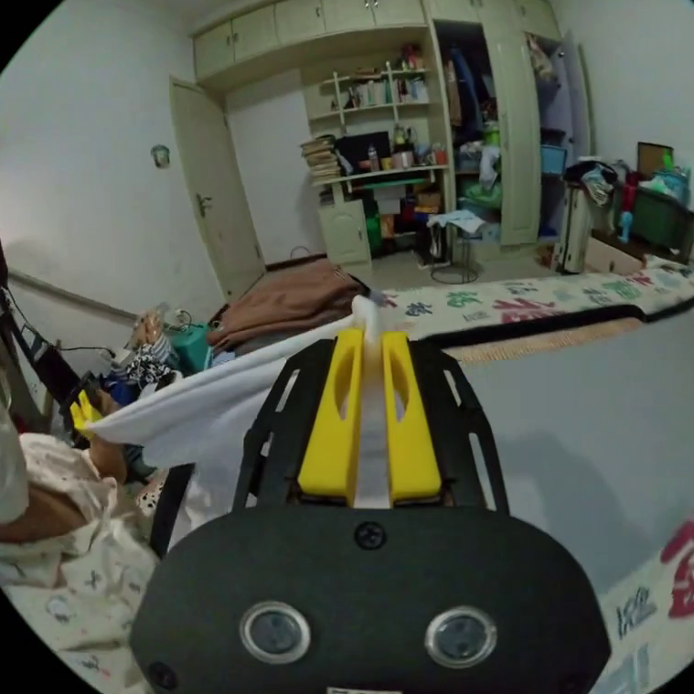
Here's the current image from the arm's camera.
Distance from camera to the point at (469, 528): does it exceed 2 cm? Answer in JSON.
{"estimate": true}
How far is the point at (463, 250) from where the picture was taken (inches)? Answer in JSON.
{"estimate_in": 113.5}
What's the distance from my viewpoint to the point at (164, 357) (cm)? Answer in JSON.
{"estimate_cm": 159.0}
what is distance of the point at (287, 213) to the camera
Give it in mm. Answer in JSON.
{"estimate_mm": 3620}
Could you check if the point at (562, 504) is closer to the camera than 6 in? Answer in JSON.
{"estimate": false}
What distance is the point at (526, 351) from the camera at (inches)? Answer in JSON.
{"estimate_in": 25.2}
